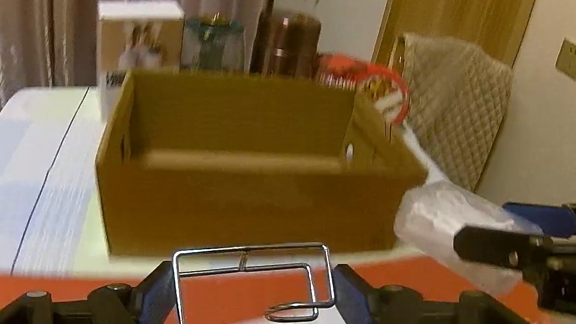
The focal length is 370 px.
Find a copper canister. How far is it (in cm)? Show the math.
Pixel: (287, 37)
Edges: (254, 39), (316, 48)
Size in the image = √((316 − 254)² + (48 − 39)²) = 63 px
True size ≈ 10.7 cm
Depth = focal length × true size ÷ size in the image = 370 × 10.7 ÷ 63 = 62.8 cm
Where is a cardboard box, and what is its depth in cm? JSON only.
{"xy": [262, 172], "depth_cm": 32.8}
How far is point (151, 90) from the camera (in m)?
0.482
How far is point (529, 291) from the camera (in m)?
0.416
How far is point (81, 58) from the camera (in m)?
1.331
